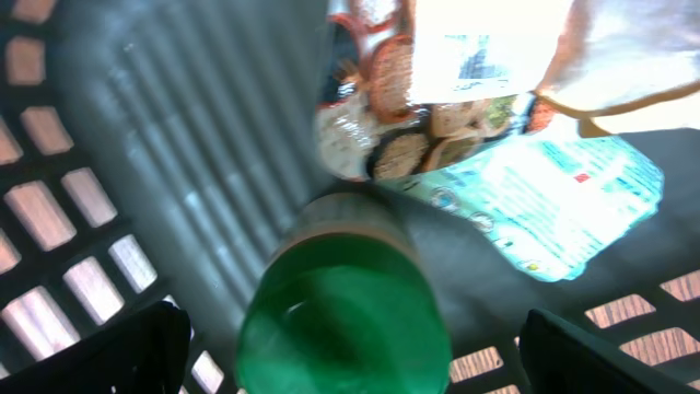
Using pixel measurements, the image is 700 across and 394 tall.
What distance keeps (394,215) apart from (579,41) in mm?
100

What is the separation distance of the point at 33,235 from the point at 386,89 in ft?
0.451

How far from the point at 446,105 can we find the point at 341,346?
2.90 inches

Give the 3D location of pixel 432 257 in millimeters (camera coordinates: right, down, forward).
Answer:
(43, 31, 187)

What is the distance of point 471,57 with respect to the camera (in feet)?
0.302

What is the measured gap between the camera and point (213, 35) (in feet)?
0.529

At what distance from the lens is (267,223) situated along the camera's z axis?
7.26 inches

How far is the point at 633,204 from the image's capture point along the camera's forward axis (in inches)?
5.78

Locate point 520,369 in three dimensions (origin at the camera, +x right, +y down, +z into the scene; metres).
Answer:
(0.078, 0.079, 0.162)

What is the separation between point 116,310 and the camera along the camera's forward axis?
0.148 m

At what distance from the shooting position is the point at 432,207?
0.180 meters

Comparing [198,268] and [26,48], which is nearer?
[26,48]

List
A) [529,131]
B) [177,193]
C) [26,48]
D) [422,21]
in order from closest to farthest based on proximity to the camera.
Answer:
1. [422,21]
2. [529,131]
3. [26,48]
4. [177,193]

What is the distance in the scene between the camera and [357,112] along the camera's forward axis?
0.096 m

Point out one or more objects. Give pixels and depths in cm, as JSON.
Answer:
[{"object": "teal packet", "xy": [569, 197], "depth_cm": 14.6}]

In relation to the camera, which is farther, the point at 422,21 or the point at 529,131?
the point at 529,131

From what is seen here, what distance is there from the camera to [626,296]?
0.557ft

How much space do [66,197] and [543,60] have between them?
182 mm
